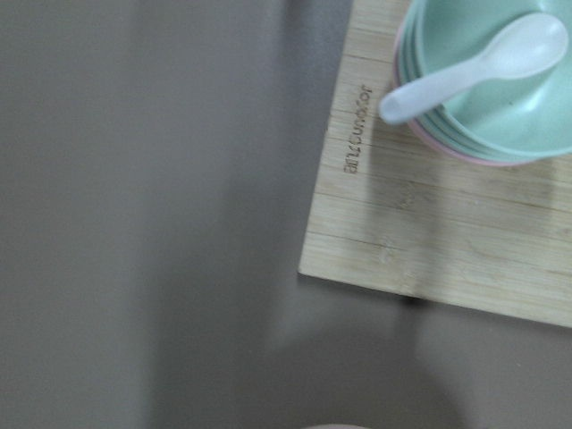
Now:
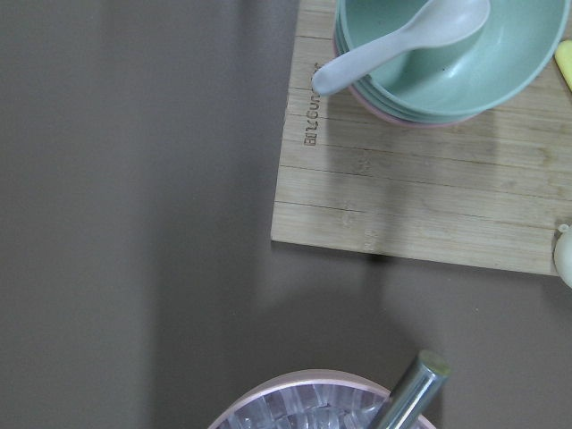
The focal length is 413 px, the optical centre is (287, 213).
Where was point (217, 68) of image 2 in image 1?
[254, 81]
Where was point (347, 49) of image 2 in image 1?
[418, 74]
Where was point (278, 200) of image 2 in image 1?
[310, 230]
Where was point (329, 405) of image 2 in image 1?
out of view
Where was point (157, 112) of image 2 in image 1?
[185, 123]
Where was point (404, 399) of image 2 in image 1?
out of view
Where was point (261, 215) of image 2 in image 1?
[290, 245]
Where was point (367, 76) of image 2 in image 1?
[440, 105]
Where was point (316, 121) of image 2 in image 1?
[359, 147]
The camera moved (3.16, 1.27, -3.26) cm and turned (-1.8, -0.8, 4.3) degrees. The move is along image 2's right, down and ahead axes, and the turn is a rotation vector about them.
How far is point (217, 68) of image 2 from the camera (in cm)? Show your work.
In image 1: (254, 81)
Lens distortion: small
With the camera's turn undone = (254, 81) rotated by (1.8, 0.8, -4.3) degrees = (249, 69)
Disparity in x = 249 − 217 = 32 px
Pixels from centre = 249 − 287 = -38 px
Depth = (focal length × move right − pixels from centre × move ahead) ÷ disparity = (413 × 3.16 − (-38) × (-3.26)) ÷ 32 = (1305.08 − 123.88) ÷ 32 = 1181.2 ÷ 32 = 36.9 cm
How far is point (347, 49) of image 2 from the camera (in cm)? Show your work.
In image 1: (418, 74)
Lens distortion: small
With the camera's turn undone = (418, 74) rotated by (1.8, 0.8, -4.3) degrees = (414, 49)
Disparity in x = 414 − 347 = 67 px
Pixels from centre = 414 − 287 = 127 px
Depth = (focal length × move right − pixels from centre × move ahead) ÷ disparity = (413 × 3.16 − 127 × (-3.26)) ÷ 67 = (1305.08 − (-414.02)) ÷ 67 = 1719.1 ÷ 67 = 25.7 cm
